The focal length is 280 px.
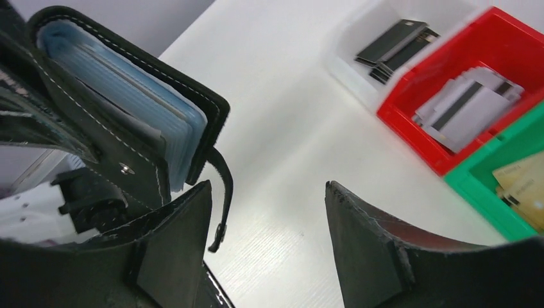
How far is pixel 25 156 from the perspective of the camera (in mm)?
609

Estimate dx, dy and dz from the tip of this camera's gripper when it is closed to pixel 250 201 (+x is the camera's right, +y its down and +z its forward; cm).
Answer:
(-3.0, 5.7, 29.3)

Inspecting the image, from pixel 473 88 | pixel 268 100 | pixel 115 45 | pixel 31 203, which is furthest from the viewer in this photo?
pixel 268 100

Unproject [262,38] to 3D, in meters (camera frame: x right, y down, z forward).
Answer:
(-0.017, -0.227, 0.538)

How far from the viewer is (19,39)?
0.429 ft

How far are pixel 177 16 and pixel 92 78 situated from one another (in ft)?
2.01

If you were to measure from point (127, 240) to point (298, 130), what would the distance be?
1.297ft

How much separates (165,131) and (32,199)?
362 mm

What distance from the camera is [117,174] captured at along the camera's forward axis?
0.490 feet

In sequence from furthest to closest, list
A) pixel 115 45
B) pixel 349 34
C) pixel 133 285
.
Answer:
1. pixel 349 34
2. pixel 115 45
3. pixel 133 285

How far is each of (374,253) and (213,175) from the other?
1.380ft

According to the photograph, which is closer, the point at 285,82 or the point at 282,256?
the point at 282,256

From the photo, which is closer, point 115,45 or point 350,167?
point 115,45

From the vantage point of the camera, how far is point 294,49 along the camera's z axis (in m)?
0.51

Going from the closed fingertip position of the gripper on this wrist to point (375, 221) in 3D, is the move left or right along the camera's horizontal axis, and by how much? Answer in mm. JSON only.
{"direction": "right", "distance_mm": 36}

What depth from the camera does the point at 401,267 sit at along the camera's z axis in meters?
0.06

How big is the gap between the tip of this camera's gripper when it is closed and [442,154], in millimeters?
282

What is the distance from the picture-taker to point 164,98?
0.346 feet

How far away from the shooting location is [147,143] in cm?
10.6

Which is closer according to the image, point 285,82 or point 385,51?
point 385,51

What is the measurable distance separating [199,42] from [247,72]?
0.501 ft

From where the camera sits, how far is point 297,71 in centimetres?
49.0

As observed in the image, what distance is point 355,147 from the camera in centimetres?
41.6

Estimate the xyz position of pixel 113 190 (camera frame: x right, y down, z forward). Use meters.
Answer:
(-0.220, 0.049, 0.385)

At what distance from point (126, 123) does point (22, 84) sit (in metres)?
0.07

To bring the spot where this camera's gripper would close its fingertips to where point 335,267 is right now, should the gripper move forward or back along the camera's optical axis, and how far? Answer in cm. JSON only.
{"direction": "forward", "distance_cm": 22.4}

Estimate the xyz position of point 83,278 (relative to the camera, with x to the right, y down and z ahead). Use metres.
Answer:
(-0.035, 0.023, 0.051)
